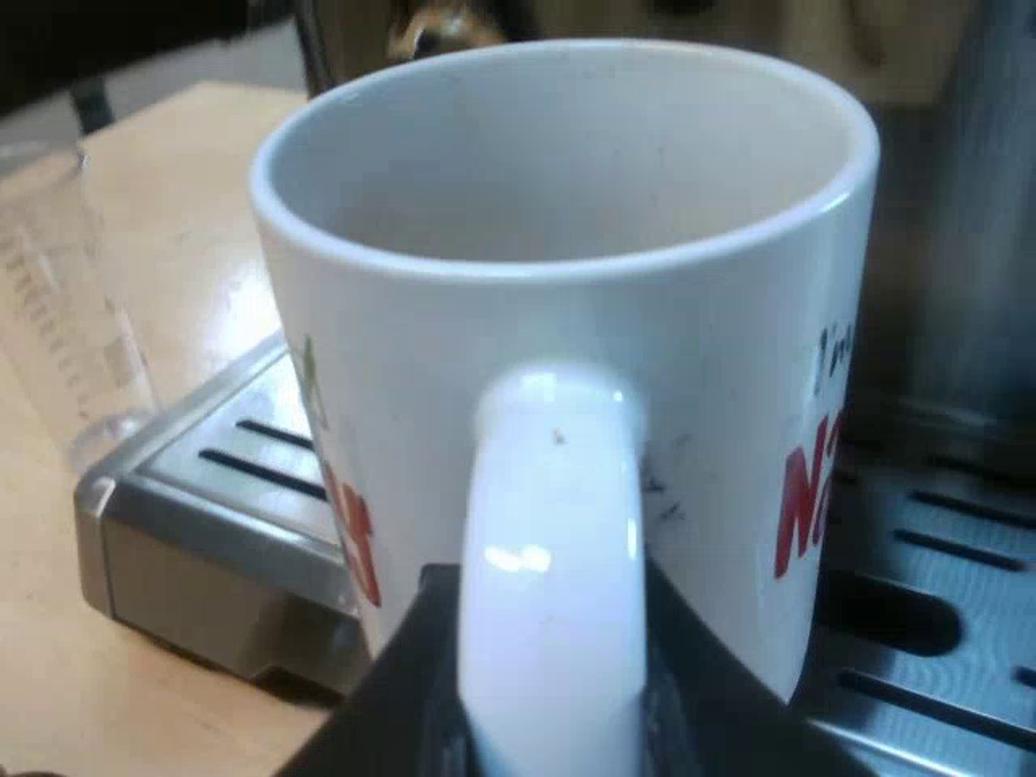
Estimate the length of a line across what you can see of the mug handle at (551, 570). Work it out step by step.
True size ~ 1.7 cm
Edge pixels: (462, 570), (643, 570)
Size in the image = 643 - 462 = 181 px
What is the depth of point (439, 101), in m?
0.16
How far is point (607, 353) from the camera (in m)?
0.11
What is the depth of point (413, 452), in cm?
12.3
